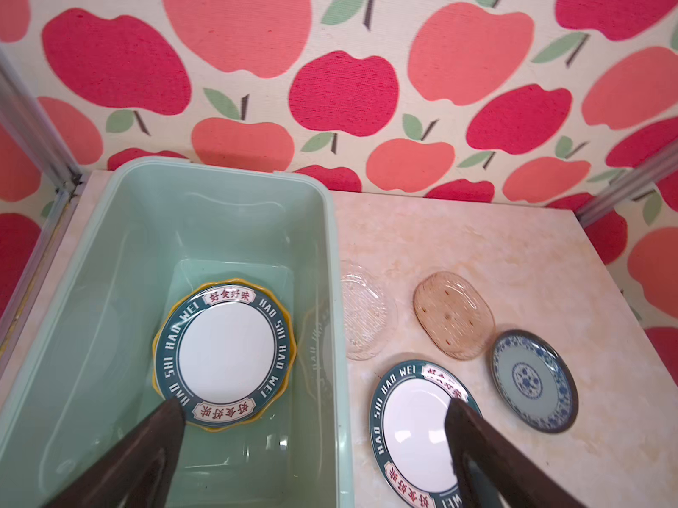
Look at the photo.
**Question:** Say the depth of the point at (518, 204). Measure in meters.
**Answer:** 0.762 m

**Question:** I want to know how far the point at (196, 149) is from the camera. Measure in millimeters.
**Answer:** 510 mm

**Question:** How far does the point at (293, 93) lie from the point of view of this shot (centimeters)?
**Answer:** 45.6 cm

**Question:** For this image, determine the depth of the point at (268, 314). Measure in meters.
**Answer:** 0.429 m

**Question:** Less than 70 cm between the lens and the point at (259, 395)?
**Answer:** Yes

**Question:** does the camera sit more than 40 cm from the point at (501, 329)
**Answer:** Yes

